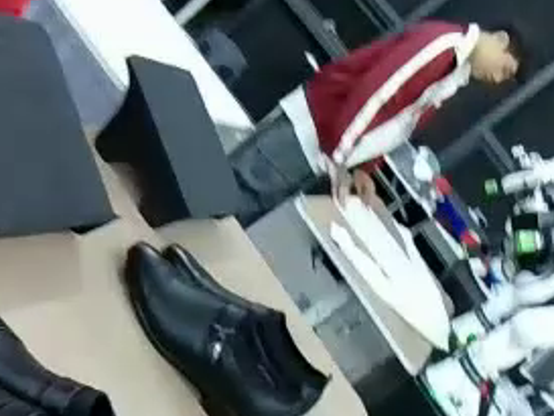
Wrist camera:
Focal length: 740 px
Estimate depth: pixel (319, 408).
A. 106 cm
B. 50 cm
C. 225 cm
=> A.
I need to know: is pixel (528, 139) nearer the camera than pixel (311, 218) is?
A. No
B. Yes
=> A.
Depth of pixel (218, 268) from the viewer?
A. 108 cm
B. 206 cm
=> A.
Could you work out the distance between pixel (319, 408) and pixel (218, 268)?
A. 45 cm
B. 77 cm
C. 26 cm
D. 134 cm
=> C.
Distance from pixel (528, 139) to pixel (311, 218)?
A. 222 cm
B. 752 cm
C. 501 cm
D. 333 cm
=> D.
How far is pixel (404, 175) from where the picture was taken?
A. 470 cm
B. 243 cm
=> A.
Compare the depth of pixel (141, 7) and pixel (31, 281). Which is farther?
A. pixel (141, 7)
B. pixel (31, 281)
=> A.
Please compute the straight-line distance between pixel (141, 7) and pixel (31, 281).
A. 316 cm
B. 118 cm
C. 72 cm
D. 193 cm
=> B.
